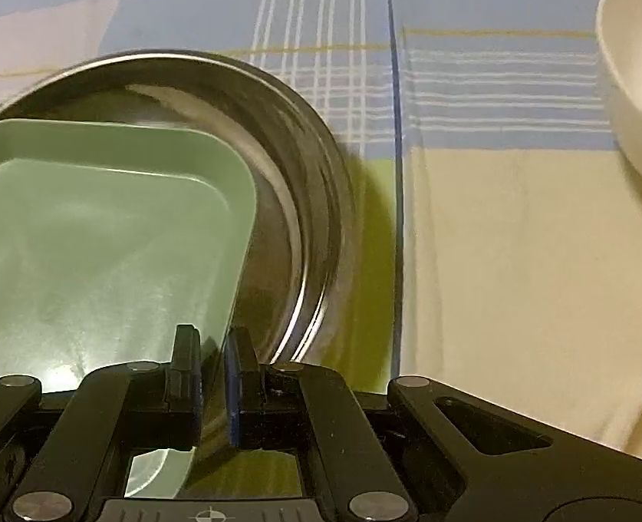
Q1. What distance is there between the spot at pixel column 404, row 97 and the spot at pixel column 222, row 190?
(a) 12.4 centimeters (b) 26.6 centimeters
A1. a

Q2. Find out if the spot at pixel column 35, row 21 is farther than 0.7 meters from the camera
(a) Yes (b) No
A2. b

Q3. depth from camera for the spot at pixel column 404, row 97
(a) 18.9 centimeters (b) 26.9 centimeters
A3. b

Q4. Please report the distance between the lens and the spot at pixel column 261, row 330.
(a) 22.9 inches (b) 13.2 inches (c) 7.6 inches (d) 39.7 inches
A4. c

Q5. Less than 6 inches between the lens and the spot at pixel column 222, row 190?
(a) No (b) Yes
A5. a

